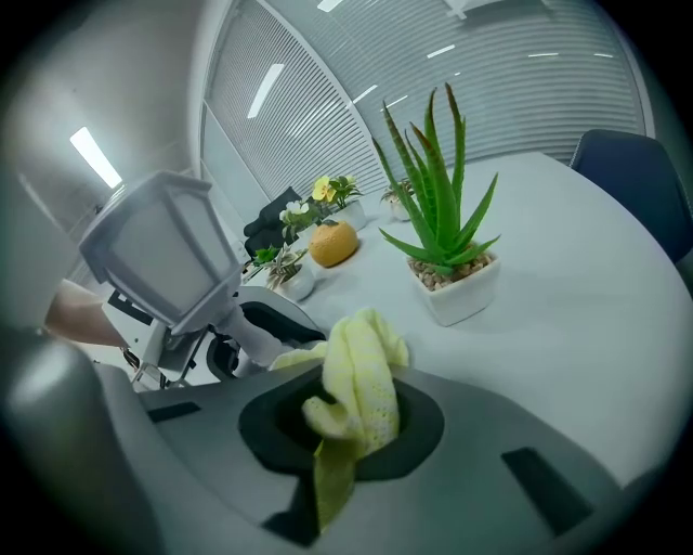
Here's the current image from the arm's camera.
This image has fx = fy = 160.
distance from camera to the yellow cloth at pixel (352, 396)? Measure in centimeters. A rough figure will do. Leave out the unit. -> 7
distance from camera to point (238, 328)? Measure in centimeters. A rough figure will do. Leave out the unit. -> 9
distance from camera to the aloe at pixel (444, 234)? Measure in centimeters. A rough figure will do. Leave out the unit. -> 7
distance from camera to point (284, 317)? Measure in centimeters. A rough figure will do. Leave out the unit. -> 15
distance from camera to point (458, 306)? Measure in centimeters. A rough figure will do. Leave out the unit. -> 9
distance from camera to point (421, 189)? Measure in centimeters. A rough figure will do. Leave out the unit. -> 7
